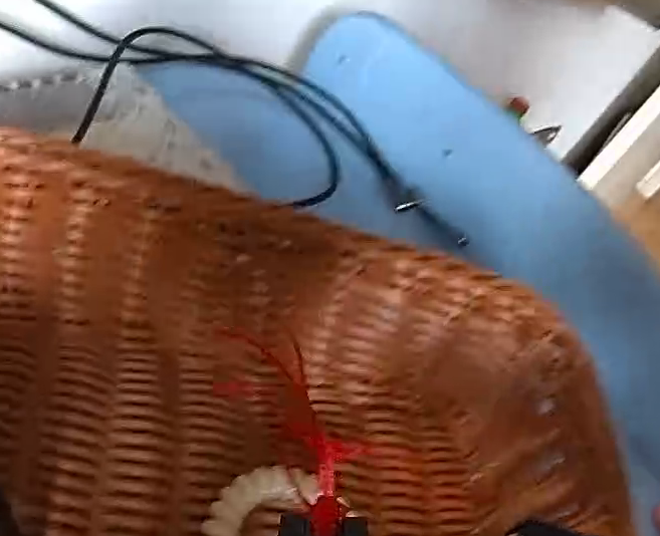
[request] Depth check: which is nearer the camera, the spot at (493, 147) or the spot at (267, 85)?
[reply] the spot at (493, 147)
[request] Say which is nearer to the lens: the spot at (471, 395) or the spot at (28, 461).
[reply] the spot at (28, 461)
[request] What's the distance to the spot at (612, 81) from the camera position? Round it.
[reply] 130 centimetres
